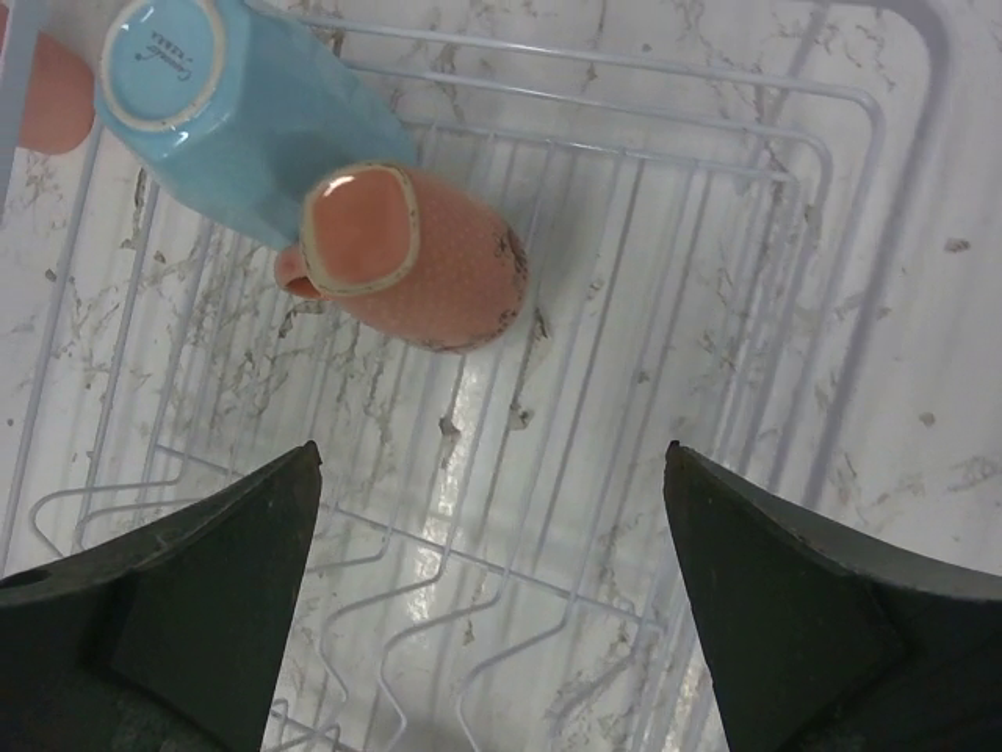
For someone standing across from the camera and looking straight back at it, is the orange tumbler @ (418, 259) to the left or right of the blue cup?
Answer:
Left
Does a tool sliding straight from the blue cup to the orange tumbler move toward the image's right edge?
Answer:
Yes
